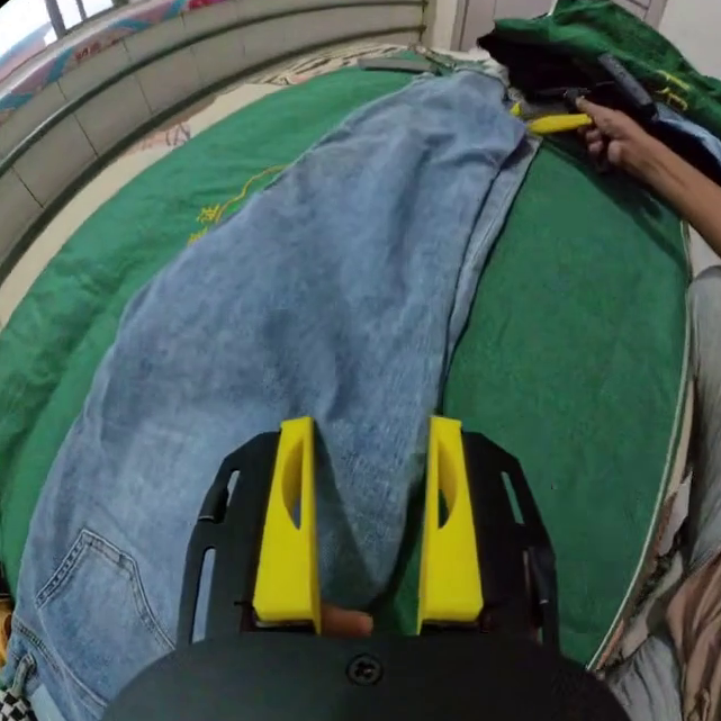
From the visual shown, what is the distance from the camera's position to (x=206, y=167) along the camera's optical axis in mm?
485

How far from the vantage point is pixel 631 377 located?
0.881 feet

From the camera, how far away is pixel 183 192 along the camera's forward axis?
45.6 cm

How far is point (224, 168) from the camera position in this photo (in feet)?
1.58

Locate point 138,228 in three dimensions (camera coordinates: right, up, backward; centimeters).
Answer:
(-35.0, 22.7, -42.6)

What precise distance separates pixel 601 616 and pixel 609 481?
127 millimetres

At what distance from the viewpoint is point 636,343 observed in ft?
0.94

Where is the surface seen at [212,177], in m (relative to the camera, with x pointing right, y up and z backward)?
(-0.248, 0.320, -0.471)

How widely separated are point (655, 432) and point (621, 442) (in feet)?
0.19

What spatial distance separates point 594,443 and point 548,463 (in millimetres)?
55

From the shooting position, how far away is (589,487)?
222 mm

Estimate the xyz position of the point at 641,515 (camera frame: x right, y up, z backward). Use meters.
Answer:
(0.273, -0.134, -0.203)

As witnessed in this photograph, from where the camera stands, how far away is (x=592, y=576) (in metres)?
0.19

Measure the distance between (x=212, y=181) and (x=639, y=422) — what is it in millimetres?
676

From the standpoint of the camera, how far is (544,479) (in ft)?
0.75

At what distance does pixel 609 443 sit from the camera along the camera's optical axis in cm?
23.7
